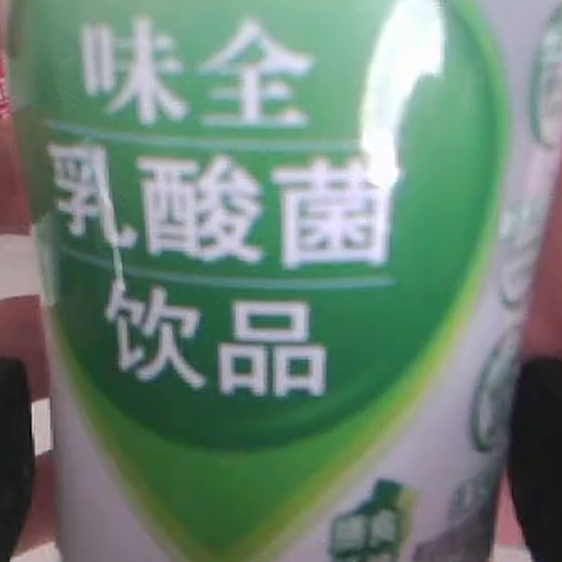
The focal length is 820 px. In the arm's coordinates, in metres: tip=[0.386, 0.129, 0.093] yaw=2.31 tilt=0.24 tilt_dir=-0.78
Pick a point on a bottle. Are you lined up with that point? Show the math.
Bottle: at (293, 39)
Where the gripper would land: (280, 422)
Offset right in the picture ≈ 0.006 m
Offset up in the picture ≈ 0.062 m
Picture right, in the arm's axes = (cos(yaw), sin(yaw)) = (cos(2.31), sin(2.31)) = (-0.674, 0.739)
Picture up, in the arm's axes = (-sin(yaw), cos(yaw)) = (-0.739, -0.674)
Move = offset right * picture right + offset up * picture up = 0.006 * (-0.674, 0.739) + 0.062 * (-0.739, -0.674) = (-0.050, -0.037) m
New position = tip + move = (0.386, 0.129) + (-0.050, -0.037) = (0.336, 0.092) m
Length of the move = sqrt((-0.050)^2 + (-0.037)^2) = 0.062 m
Lined up (within 0.02 m)? 0.062 >= 0.02, so no
